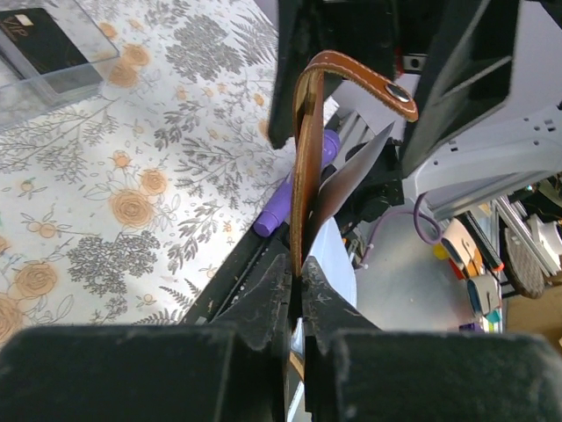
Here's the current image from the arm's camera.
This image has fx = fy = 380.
If the robot moves its gripper to the left, does the gripper head toward the purple pen at pixel column 275, row 213?
yes
Work out the camera-relative left/right, up/down and forward/back move that takes the purple pen at pixel column 275, row 213 to the spot where the strap at pixel column 308, row 160 is. Give it in millimetres.
right: 36 mm, up: 15 mm and back: 373 mm
